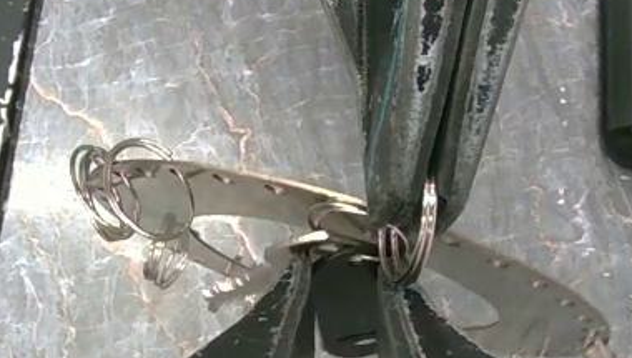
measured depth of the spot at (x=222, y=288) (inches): 13
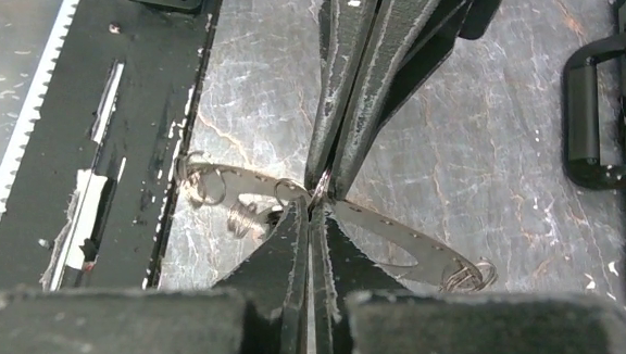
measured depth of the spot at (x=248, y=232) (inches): 14
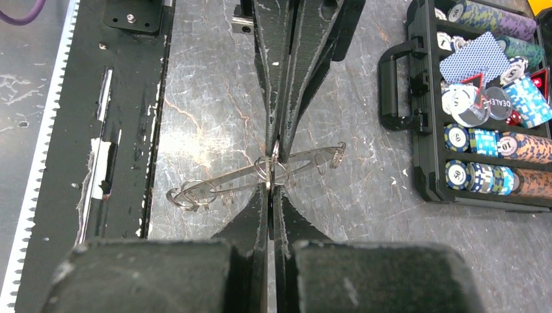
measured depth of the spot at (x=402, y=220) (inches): 16
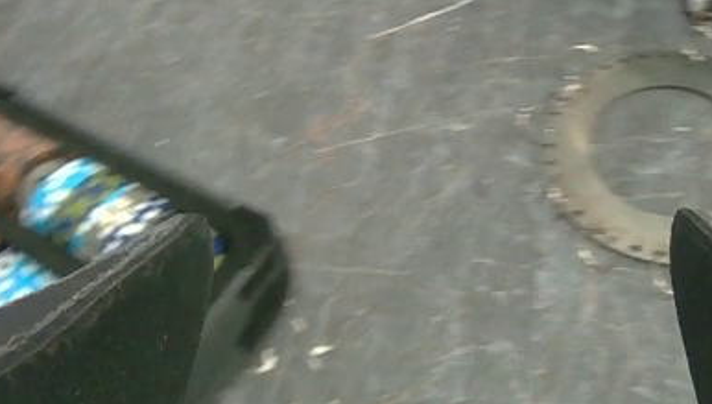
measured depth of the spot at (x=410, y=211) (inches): 16
